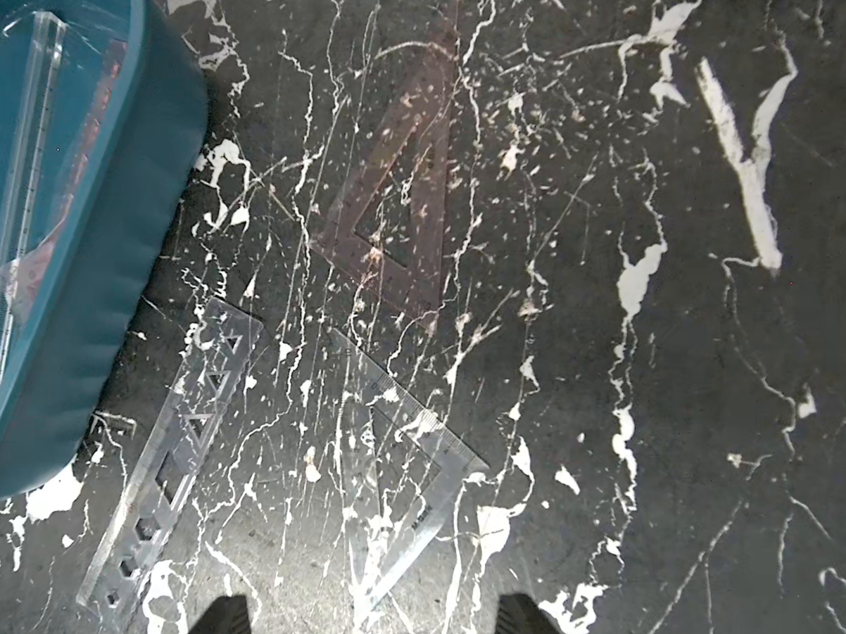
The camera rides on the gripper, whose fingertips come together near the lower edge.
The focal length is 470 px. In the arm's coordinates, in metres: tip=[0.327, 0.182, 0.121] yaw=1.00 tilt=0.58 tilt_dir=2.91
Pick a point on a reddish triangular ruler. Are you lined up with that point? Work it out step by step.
Reddish triangular ruler: pixel (414, 124)
Where the gripper would land: (441, 498)
Error right in the image ≈ -0.011 m
Error up in the image ≈ 0.154 m
Image right, in the arm's axes = (cos(yaw), sin(yaw)) = (cos(1.00), sin(1.00)) = (0.540, 0.841)
Image up, in the arm's axes = (-sin(yaw), cos(yaw)) = (-0.841, 0.540)
Move = error right * image right + error up * image up = -0.011 * (0.540, 0.841) + 0.154 * (-0.841, 0.540) = (-0.135, 0.074) m
Goal = tip + move = (0.327, 0.182) + (-0.135, 0.074) = (0.192, 0.256) m
Length of the move = sqrt((-0.135)^2 + 0.074^2) = 0.154 m
Lined up (within 0.02 m)? 0.154 >= 0.02, so no
